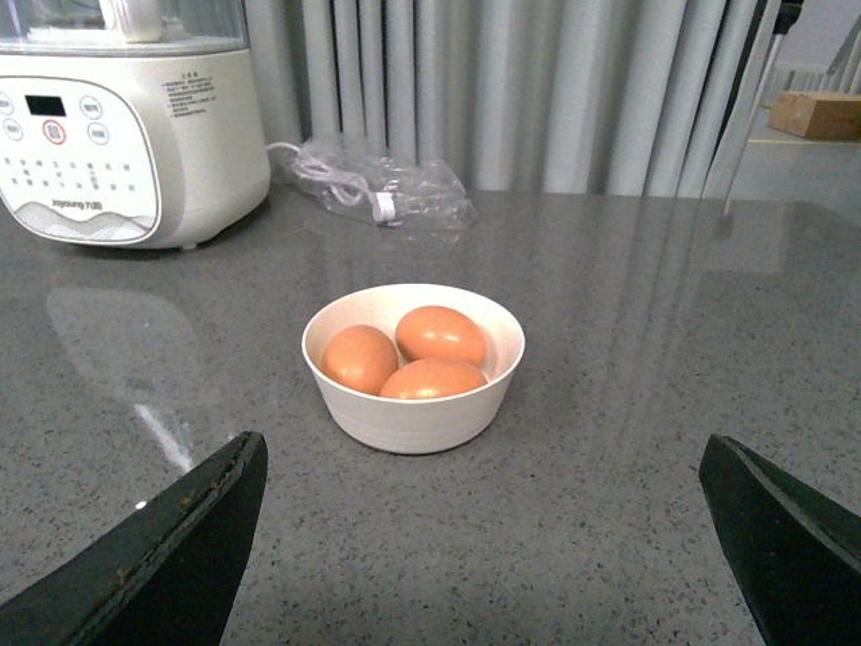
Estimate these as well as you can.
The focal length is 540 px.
Q1. How far in front of the tool tip does the white bowl at column 390, row 424 sit along the gripper's pointing direction, ignoring sideways offset?
A1. 12.1 cm in the pointing direction.

Q2. How far in front of the tool tip does the egg at column 432, row 377 sit along the gripper's pointing direction, ignoring sideways offset?
A2. 13.8 cm in the pointing direction.

Q3. Which side would I find the white bowl at column 390, row 424 on relative to my fingers, left or right?
A3. Left.

Q4. how far is the egg at column 432, row 377 off the gripper centerline, left or right?
A4. Looks like 0.8 cm left.

